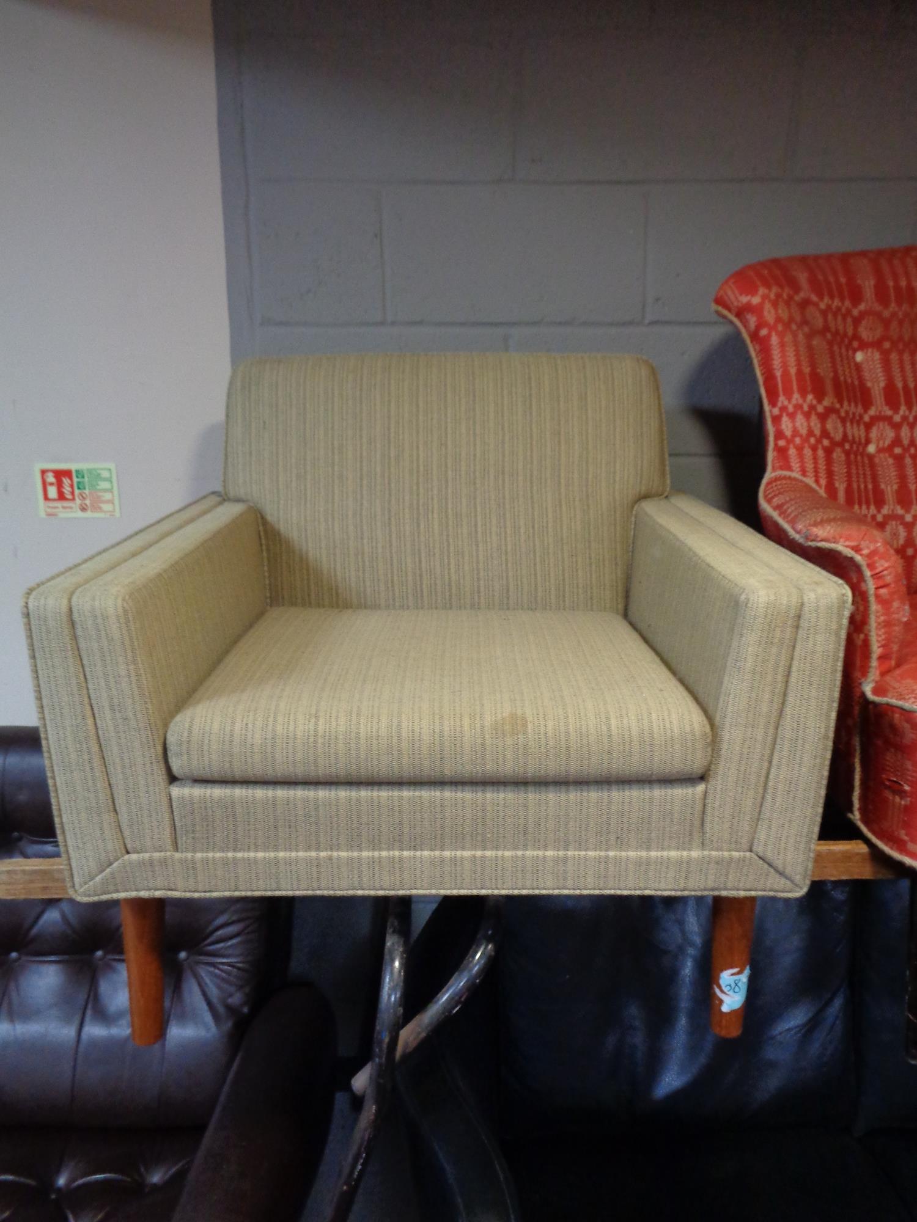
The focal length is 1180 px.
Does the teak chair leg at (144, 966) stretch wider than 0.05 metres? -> No.
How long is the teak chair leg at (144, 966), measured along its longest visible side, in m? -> About 0.15 metres.
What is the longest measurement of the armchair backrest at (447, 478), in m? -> About 0.59 metres.
